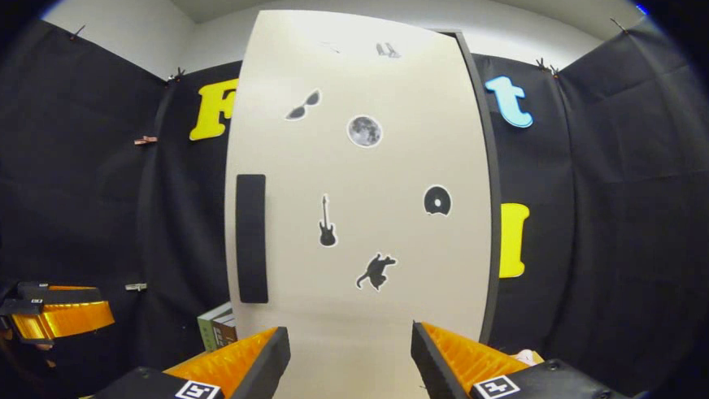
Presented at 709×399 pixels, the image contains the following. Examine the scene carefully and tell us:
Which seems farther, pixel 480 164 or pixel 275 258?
pixel 480 164

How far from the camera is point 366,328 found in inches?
11.34

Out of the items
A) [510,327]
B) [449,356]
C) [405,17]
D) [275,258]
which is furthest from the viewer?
[405,17]

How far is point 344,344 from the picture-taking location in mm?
282

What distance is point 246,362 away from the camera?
0.093m

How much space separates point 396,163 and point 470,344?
24.8 centimetres

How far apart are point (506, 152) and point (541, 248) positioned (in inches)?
16.00

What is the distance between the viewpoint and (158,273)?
78.8cm

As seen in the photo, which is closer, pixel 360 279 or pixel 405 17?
pixel 360 279

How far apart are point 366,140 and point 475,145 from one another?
156 mm

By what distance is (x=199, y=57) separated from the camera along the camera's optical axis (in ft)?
3.423

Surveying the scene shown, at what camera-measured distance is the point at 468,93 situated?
0.343 metres

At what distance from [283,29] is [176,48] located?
1400mm

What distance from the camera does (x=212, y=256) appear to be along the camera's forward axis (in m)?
0.810

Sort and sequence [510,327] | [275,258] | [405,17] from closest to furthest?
[275,258]
[510,327]
[405,17]

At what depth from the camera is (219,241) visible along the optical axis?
81.9cm

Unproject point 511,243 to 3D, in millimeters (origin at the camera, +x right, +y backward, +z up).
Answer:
(535, -761, -162)

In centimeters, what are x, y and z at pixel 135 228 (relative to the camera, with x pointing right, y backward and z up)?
(-89.4, -78.7, -12.5)

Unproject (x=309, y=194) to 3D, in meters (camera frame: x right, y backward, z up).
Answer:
(-0.051, -0.294, 0.006)

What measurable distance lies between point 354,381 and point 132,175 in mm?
1140

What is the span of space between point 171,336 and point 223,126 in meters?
1.009

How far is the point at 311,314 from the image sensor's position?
0.281 m
